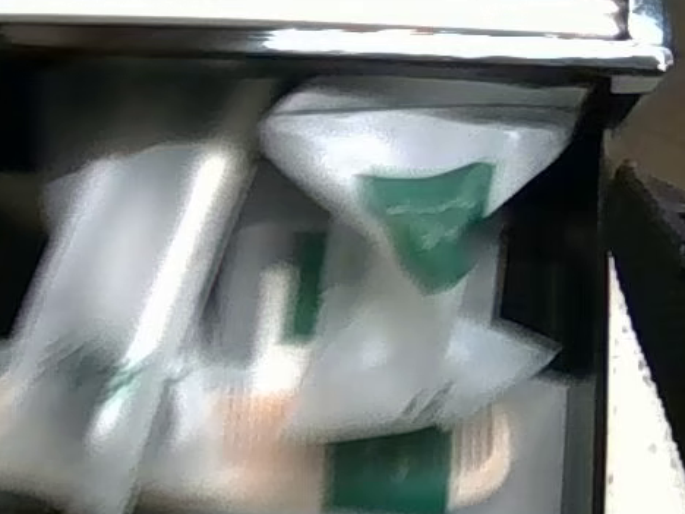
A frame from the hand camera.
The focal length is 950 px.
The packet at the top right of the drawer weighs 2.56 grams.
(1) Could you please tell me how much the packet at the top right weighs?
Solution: It weighs 2.56 grams.
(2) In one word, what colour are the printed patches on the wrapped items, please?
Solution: Green
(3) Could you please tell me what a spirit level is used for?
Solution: A spirit level is used to check whether a surface is perfectly horizontal or vertical.
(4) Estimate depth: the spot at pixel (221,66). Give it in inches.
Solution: 8.6 in
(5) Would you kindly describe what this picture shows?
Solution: It is a blurry view into an open drawer holding several wrapped items in translucent packaging.
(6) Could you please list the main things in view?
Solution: Open drawer, translucent packets, comb-like item
